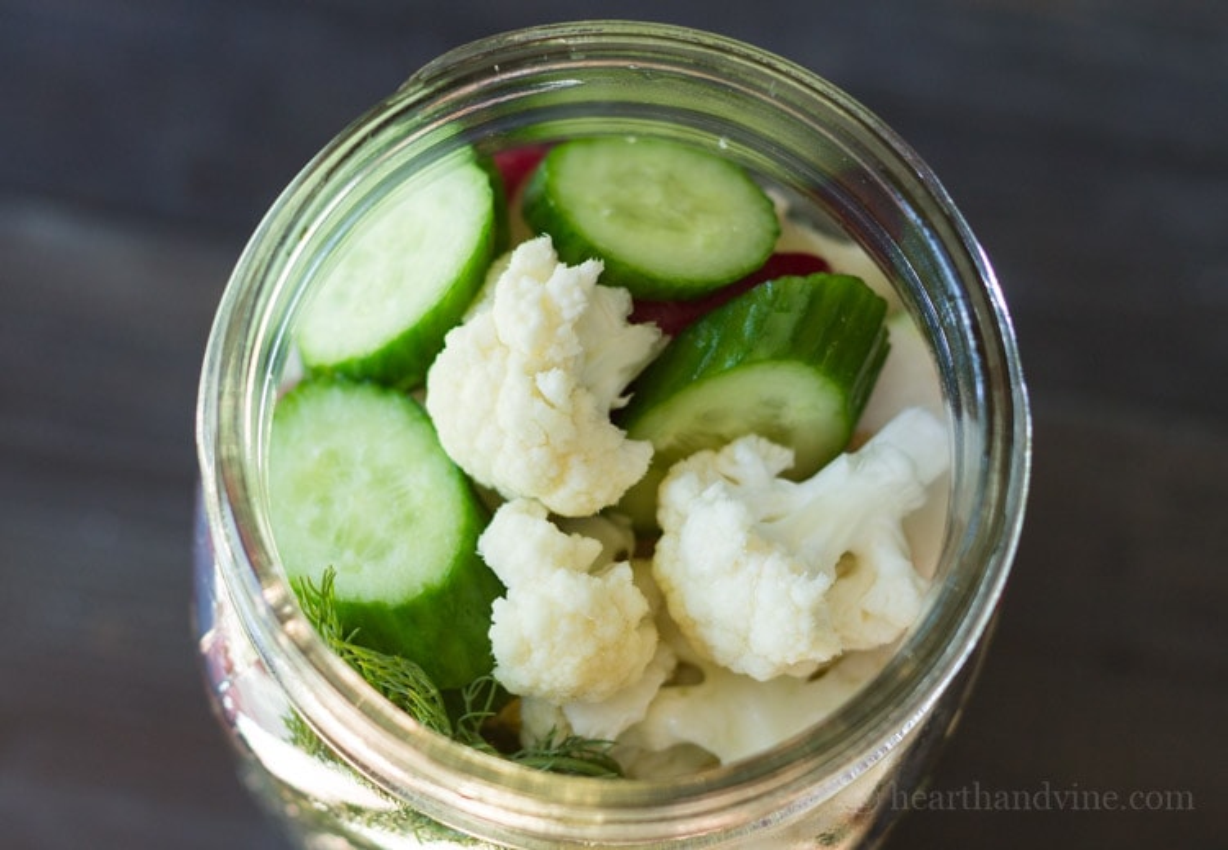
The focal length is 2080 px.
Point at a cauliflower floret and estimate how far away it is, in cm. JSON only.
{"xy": [794, 549], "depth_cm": 21.7}
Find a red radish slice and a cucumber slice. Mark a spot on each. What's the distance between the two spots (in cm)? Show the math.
Red radish slice: pixel (719, 297), depth ≈ 22.5 cm
Cucumber slice: pixel (383, 523), depth ≈ 21.7 cm
Gap in the image plane ≈ 4.3 cm
Depth gap = 22.5 - 21.7 = 0.8 cm
Distance = √(gap in the image plane² + depth gap²) = √(4.3² + 0.8²) = 4.4 cm
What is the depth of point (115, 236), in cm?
30.8
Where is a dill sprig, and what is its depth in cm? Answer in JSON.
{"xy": [434, 701], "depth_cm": 21.5}
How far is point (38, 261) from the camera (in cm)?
30.7
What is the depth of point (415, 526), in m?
0.215
